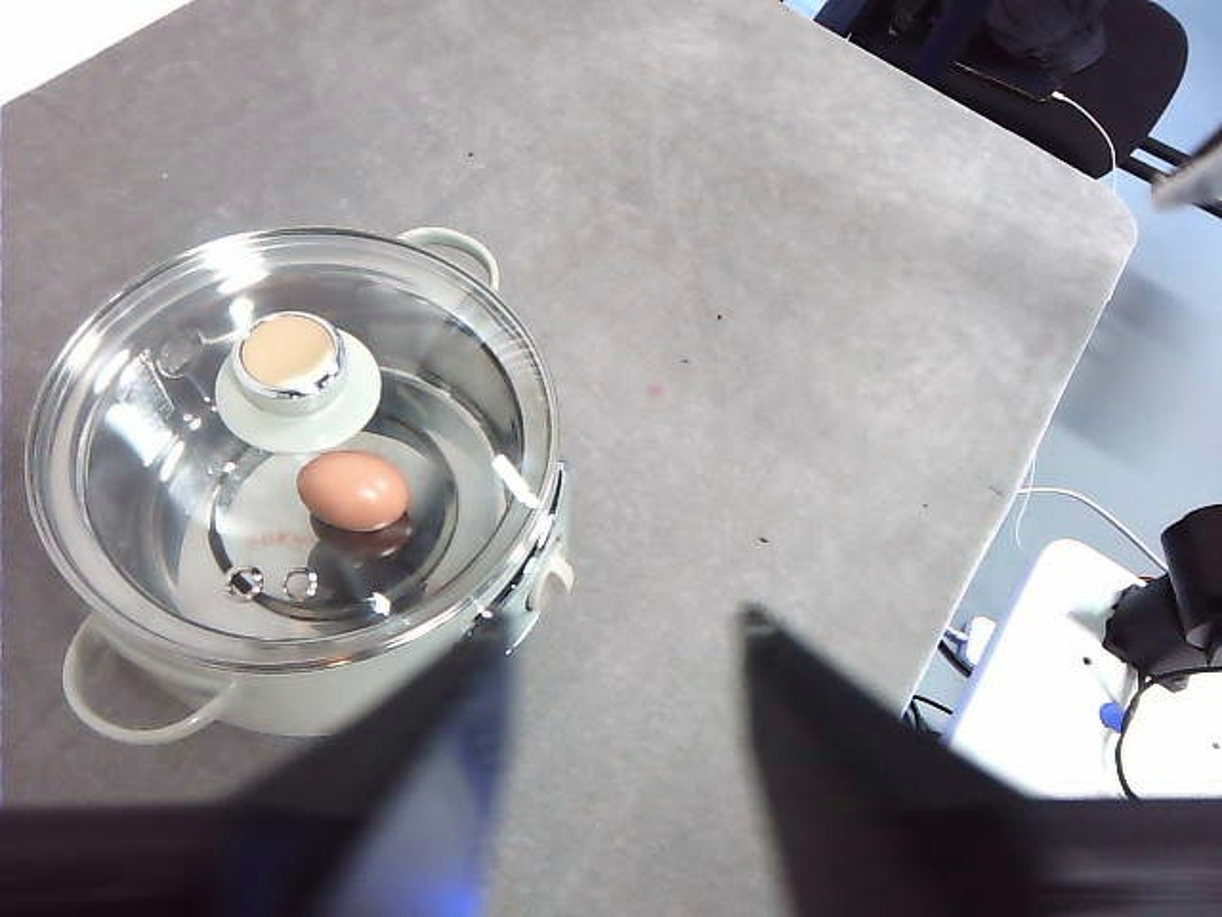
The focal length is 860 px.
From the camera's point of view, is the lid or the egg at (354, 491) farther away?
A: the lid
B: the egg
B: the egg
Is the egg at (354, 491)'s width under 40 mm?
A: No
B: Yes
A: No
